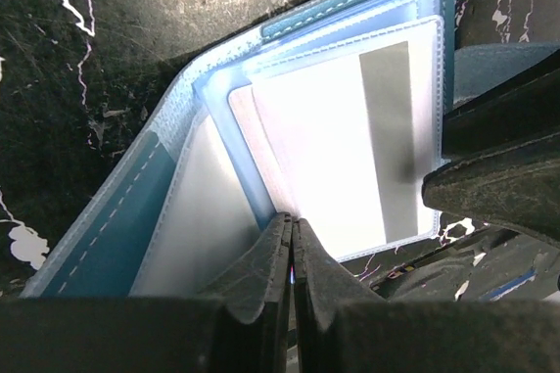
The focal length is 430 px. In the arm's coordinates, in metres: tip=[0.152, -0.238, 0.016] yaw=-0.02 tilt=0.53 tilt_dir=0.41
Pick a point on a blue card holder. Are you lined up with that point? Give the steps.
Blue card holder: pixel (95, 258)
Spot straight below the gripper: (282, 215)
Error right in the picture ≈ -0.056 m
Error up in the picture ≈ 0.049 m (measured parallel to the ground, though from here the point appears below the landing spot)
Picture right, in the arm's axes = (cos(yaw), sin(yaw)) = (cos(-0.02), sin(-0.02)) = (1.000, -0.020)
Picture up, in the arm's axes = (-sin(yaw), cos(yaw)) = (0.020, 1.000)
Move = error right × picture right + error up × picture up = -0.056 × (1.000, -0.020) + 0.049 × (0.020, 1.000) = (-0.055, 0.050) m
Goal = tip + move = (0.152, -0.238) + (-0.055, 0.050) = (0.097, -0.188) m
Distance to move = √((-0.055)² + 0.050²) = 0.074 m
Lined up (within 0.02 m)? 0.074 ≥ 0.02, so no
